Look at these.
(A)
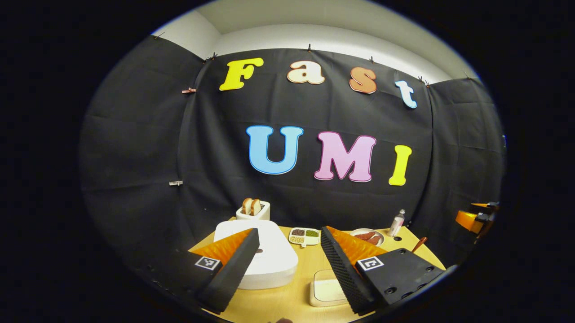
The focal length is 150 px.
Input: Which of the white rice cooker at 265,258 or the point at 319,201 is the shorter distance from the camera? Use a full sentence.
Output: Of the two, the white rice cooker at 265,258 and the point at 319,201, the one nearest the camera is the white rice cooker at 265,258.
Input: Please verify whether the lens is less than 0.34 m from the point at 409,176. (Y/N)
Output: N
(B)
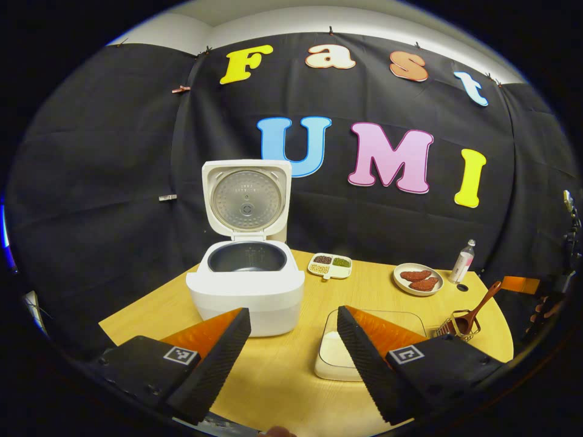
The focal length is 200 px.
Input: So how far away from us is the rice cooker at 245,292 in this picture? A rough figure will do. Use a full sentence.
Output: The distance from the camera to the rice cooker at 245,292 is 0.30 m.
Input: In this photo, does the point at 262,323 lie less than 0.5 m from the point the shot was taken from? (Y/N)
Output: Y
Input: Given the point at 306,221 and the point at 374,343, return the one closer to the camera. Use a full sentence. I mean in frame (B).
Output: Looking at the point at 306,221 and the point at 374,343, what sits nearer the lens is the point at 374,343.
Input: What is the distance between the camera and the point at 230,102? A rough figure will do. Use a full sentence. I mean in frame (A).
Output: From the lens, the point at 230,102 is about 0.81 m away.
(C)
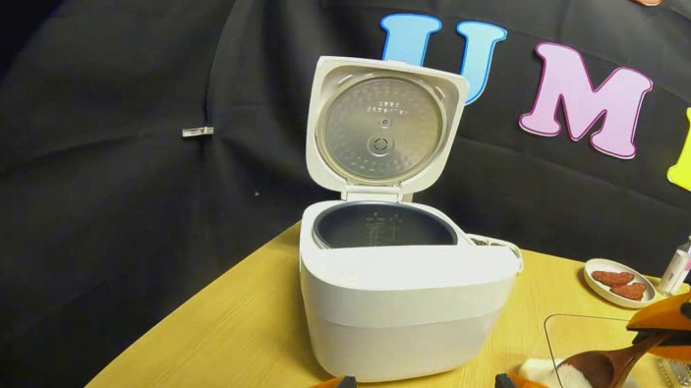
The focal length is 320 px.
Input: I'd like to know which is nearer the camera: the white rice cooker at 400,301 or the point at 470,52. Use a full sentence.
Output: Of the white rice cooker at 400,301 and the point at 470,52, the shallower in depth is the white rice cooker at 400,301.
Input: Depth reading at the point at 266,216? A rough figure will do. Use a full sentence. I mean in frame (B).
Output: The point at 266,216 sits 0.57 m from the camera.
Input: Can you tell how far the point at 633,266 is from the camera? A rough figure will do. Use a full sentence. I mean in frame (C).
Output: The distance from the camera to the point at 633,266 comes out to 0.65 m.
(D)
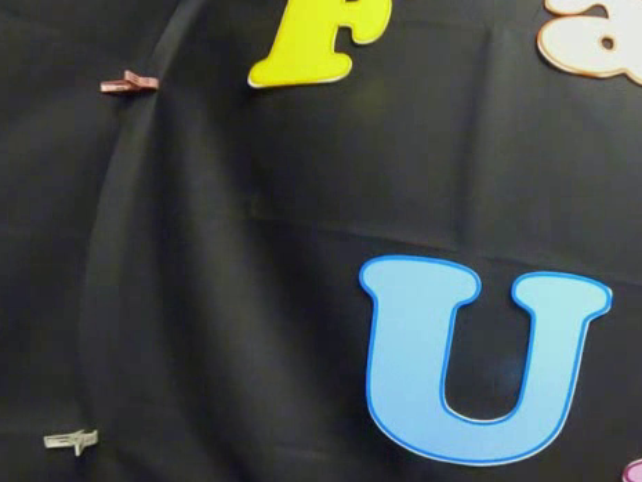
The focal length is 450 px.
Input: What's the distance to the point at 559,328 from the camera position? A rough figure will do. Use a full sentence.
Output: From the lens, the point at 559,328 is about 0.49 m away.
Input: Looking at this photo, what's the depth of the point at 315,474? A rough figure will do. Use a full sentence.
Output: The point at 315,474 sits 0.58 m from the camera.
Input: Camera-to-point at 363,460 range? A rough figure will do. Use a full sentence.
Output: The depth at the point at 363,460 is 0.56 m.
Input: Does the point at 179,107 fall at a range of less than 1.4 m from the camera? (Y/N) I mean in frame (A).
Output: Y
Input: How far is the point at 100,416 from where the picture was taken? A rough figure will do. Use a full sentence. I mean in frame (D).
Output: From the look of it, the point at 100,416 is 0.68 m from the camera.
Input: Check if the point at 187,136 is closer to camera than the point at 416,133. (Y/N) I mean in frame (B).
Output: N
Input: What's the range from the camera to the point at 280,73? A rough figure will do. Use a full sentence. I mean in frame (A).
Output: The range from the camera to the point at 280,73 is 0.76 m.
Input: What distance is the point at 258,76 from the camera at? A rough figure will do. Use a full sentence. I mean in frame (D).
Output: The estimated depth of the point at 258,76 from the camera is 0.73 m.
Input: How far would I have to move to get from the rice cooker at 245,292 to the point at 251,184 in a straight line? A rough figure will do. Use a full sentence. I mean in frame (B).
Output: From the rice cooker at 245,292 to the point at 251,184 it is 0.33 m.
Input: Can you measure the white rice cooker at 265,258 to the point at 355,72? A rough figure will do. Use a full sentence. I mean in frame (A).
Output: The segment joining the white rice cooker at 265,258 and the point at 355,72 has a length of 1.20 m.
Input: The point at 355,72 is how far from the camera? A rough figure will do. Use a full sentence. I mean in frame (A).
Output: The point at 355,72 appears at a camera distance of 0.70 m.
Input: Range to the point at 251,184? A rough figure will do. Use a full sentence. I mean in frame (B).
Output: The camera sees the point at 251,184 at a depth of 0.51 m.
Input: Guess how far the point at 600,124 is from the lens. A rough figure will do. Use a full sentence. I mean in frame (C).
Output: The distance from the camera to the point at 600,124 comes out to 0.62 m.
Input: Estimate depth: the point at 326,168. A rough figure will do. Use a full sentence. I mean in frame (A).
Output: The picture puts the point at 326,168 at a depth of 0.80 m.
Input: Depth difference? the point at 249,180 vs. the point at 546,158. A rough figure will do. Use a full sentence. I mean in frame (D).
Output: From the camera, the point at 249,180 is more distant than the point at 546,158 by 0.17 m.
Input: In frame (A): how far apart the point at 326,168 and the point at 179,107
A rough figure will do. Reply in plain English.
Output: Straight-line distance, the point at 326,168 to the point at 179,107: 1.10 m.
